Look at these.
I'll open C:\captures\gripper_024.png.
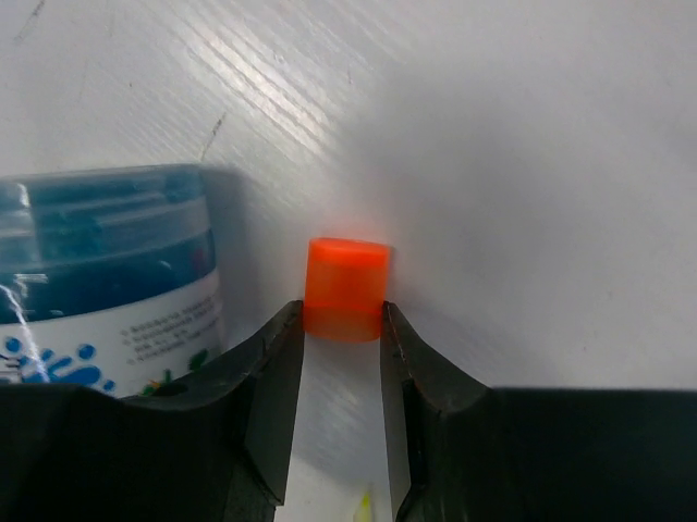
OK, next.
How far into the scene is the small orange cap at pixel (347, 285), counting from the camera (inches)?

Maybe 5.4 inches.

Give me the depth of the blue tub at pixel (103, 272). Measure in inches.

Somewhere near 3.7 inches.

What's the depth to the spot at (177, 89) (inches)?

The depth is 5.3 inches.

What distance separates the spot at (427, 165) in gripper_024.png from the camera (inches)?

Roughly 5.4 inches from the viewpoint.

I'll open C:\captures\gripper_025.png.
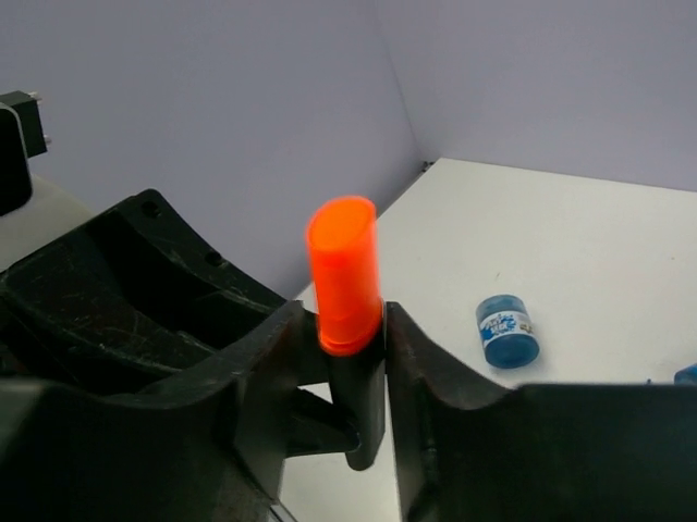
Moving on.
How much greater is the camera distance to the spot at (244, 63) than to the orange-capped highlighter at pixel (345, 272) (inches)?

Looks like 22.0 inches.

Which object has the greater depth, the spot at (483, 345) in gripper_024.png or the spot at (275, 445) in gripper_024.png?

The spot at (483, 345) in gripper_024.png lies farther out.

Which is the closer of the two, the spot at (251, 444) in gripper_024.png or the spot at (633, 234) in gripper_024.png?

The spot at (251, 444) in gripper_024.png, I think.

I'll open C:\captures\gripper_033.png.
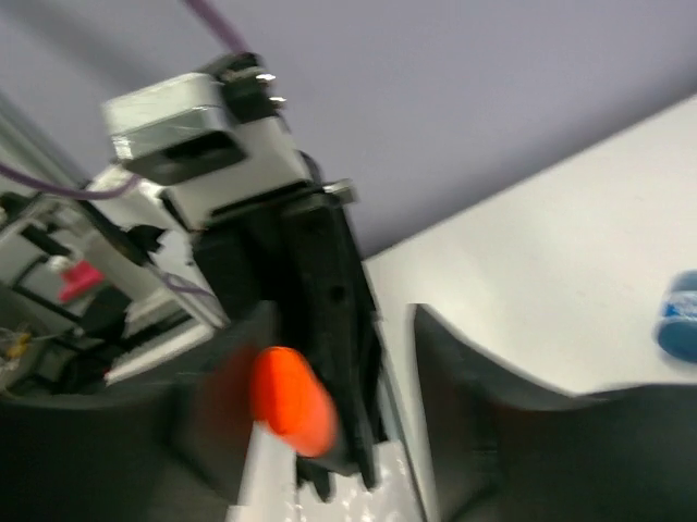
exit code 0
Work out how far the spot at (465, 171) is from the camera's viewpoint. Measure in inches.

The depth is 29.9 inches.

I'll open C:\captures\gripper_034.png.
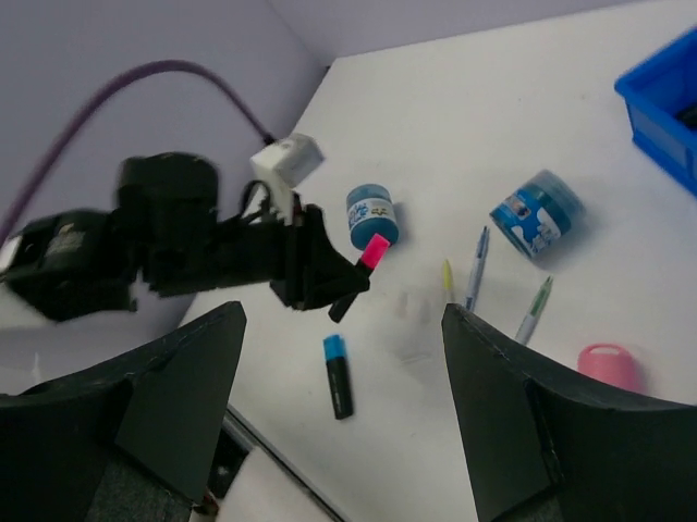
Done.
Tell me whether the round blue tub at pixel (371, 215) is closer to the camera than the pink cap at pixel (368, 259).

No

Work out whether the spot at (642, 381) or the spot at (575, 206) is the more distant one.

That would be the spot at (575, 206).

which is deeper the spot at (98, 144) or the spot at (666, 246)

That's the spot at (98, 144).

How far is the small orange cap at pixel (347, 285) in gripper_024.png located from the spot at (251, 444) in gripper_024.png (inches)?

Around 2.6 inches, point to point.

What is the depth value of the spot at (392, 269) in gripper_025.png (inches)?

Estimated at 29.4 inches.

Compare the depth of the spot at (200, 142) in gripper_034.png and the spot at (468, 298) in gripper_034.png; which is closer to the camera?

The spot at (468, 298) in gripper_034.png is nearer the lens.

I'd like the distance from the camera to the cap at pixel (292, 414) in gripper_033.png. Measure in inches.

Estimated at 4.7 inches.

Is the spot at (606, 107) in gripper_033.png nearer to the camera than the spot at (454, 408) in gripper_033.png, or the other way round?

The spot at (454, 408) in gripper_033.png is closest.

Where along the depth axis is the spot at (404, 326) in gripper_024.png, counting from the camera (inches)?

Roughly 4.6 inches.

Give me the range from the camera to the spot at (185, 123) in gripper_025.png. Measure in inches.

Maybe 24.5 inches.

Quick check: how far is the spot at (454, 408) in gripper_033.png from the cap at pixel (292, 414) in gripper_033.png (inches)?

roughly 2.4 inches

